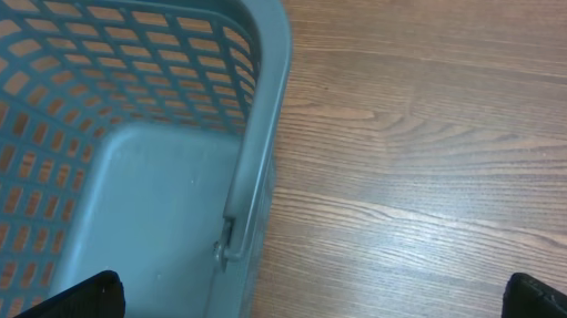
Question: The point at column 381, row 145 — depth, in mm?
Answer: 462 millimetres

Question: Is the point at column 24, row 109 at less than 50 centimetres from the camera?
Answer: yes

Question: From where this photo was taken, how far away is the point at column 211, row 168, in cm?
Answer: 47.0 centimetres

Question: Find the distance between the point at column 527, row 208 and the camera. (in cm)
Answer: 41.6 centimetres

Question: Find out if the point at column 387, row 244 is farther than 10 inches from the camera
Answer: yes

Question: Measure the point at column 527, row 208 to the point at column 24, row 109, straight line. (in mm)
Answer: 556 millimetres

